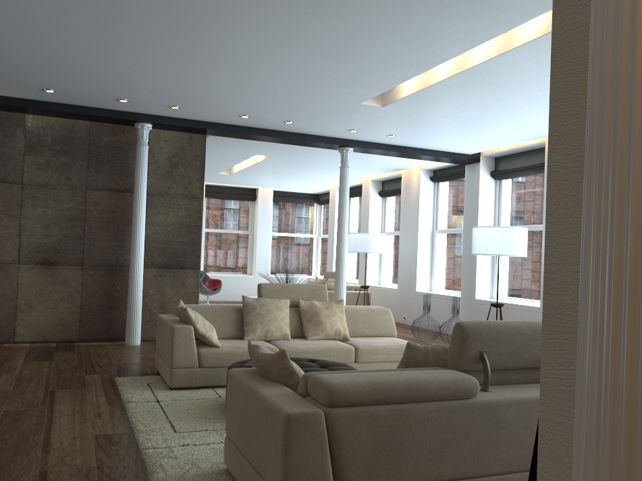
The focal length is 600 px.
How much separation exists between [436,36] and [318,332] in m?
3.06

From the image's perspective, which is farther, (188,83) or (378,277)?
(378,277)

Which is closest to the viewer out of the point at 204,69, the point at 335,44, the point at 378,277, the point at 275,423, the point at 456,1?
the point at 275,423

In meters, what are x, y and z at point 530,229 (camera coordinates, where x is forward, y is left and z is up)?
(9.07, -3.16, 0.16)

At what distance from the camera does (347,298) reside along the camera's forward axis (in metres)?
11.8

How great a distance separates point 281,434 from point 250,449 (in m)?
0.47

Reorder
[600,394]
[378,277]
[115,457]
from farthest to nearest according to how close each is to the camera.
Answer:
1. [378,277]
2. [115,457]
3. [600,394]

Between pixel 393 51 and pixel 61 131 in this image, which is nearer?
pixel 393 51

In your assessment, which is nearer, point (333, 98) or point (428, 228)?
point (333, 98)

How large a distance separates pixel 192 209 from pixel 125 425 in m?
4.51

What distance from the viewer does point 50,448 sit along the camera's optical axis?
367cm

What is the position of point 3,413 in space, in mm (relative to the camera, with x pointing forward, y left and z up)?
(4380, 2339, -1271)

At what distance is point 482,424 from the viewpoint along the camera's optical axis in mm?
2889

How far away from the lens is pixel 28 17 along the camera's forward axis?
460 centimetres

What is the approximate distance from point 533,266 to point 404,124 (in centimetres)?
309

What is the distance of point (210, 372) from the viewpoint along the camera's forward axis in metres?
5.35

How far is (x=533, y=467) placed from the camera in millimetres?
1547

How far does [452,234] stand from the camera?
10912 millimetres

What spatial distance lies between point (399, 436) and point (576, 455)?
1856mm

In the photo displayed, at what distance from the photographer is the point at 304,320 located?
6243 mm

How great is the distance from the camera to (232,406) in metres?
3.26

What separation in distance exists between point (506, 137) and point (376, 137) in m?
1.80

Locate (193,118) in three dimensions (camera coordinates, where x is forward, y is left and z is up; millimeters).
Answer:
(7860, 1676, 1605)
